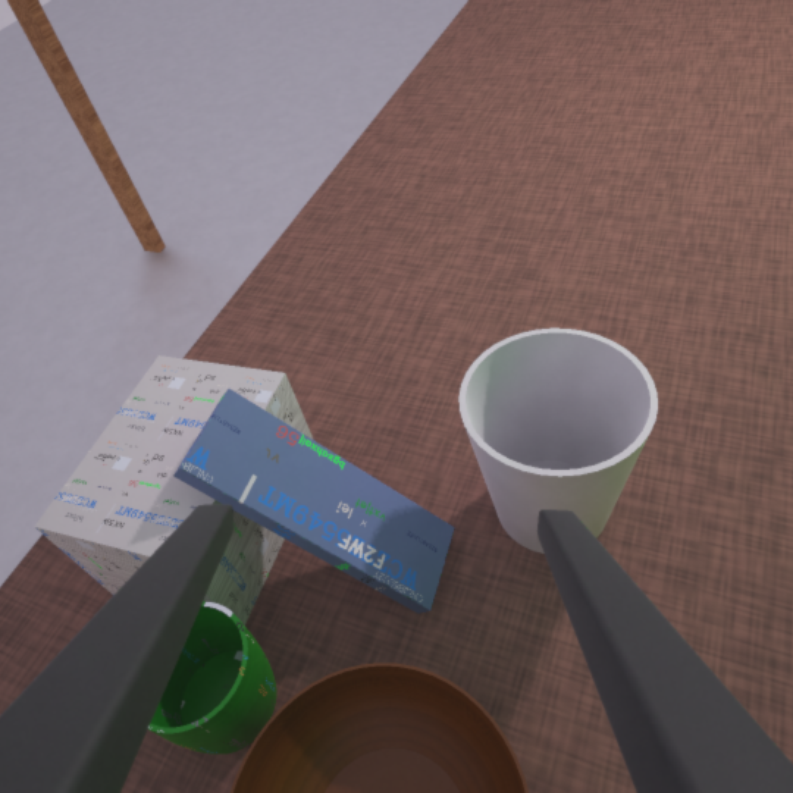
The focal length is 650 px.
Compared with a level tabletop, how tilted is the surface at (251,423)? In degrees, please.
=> 42
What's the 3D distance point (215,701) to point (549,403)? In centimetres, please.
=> 23
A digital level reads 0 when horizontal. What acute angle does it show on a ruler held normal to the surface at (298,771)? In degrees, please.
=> 46
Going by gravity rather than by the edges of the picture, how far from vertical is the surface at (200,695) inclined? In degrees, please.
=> 90
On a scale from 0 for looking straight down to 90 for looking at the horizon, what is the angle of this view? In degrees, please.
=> 42
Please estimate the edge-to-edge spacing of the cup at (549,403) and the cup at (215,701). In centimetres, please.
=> 13
